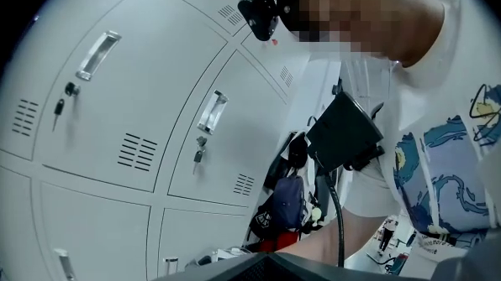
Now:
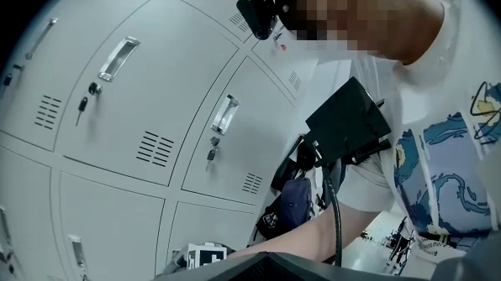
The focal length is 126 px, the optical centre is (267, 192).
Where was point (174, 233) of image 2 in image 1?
[163, 242]
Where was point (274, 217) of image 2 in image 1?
[267, 217]
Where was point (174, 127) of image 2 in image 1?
[157, 128]
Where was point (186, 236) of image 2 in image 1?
[176, 245]
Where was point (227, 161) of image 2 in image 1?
[216, 162]
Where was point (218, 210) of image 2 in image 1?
[208, 215]
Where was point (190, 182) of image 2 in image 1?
[176, 186]
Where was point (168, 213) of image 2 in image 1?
[155, 221]
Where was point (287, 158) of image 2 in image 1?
[278, 156]
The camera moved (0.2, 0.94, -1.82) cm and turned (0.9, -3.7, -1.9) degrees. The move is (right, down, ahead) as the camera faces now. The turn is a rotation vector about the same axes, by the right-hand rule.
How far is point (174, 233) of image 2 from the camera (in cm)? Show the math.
In image 1: (163, 242)
Lens distortion: too large to triangulate
Depth by eye ~ 27.6 cm
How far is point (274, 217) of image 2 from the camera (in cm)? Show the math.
In image 1: (267, 217)
Lens distortion: small
With the camera's turn undone = (267, 217) rotated by (-0.9, 3.7, 1.9) degrees = (274, 219)
Disparity in y = 219 - 217 = 2 px, too small to triangulate
Depth by eye ~ 92.3 cm
